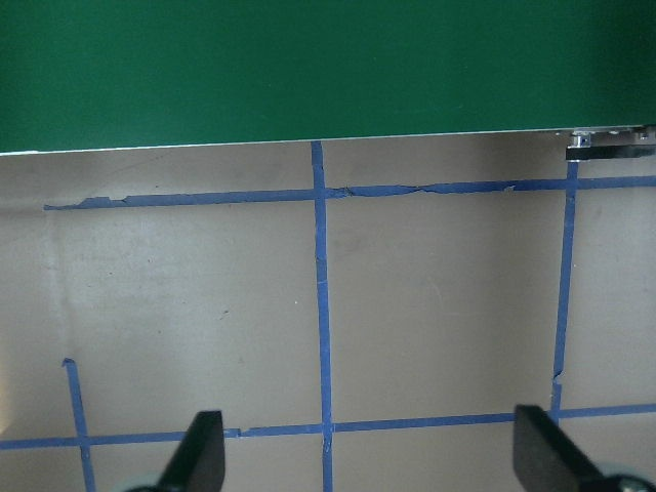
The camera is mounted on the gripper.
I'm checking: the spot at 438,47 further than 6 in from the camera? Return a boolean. True
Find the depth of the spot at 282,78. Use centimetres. 34.9 cm from the camera.
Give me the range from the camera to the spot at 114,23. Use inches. The depth is 13.3 in.
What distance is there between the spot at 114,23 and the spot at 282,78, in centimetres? It's about 12.4 cm.
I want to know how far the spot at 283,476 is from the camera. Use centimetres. Roughly 49.5 cm from the viewpoint.
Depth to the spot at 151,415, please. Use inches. Looks like 18.7 in.
